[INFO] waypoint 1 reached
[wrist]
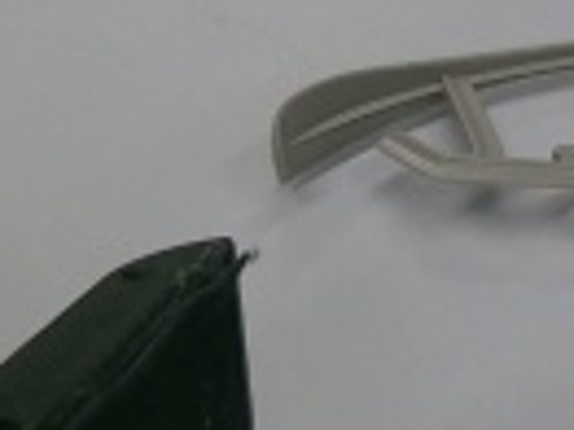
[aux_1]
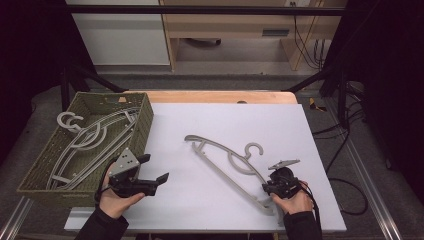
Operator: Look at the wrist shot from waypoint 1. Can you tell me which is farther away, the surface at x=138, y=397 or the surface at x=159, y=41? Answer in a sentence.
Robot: Measured from the camera, the farther of the surface at x=138, y=397 and the surface at x=159, y=41 is the surface at x=159, y=41.
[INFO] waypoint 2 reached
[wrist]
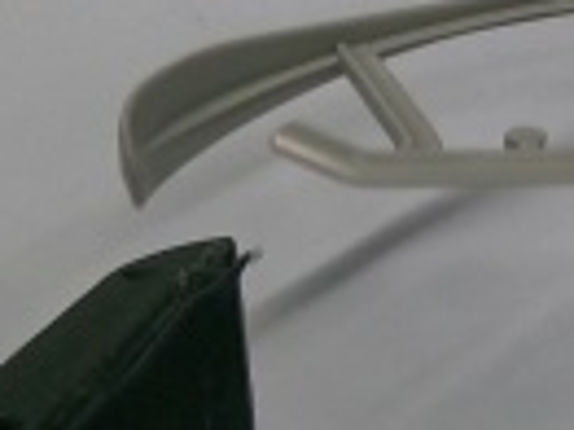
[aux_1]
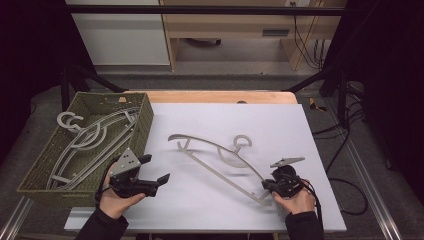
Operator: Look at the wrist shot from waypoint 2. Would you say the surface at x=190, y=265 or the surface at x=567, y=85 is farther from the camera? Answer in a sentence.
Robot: Of the two, the surface at x=190, y=265 and the surface at x=567, y=85, the farther is the surface at x=567, y=85.
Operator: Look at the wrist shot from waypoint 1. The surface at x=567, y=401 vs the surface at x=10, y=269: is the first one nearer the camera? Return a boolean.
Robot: true
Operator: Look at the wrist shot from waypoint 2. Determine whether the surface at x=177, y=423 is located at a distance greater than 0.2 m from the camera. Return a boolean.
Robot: false
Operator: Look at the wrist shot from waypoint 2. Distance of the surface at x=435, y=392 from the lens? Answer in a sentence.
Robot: Seen from the camera, the surface at x=435, y=392 lies at a depth of 0.253 m.
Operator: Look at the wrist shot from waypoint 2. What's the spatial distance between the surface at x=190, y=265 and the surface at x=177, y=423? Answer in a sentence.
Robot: Going straight from the surface at x=190, y=265 to the surface at x=177, y=423 covers 0.016 m.
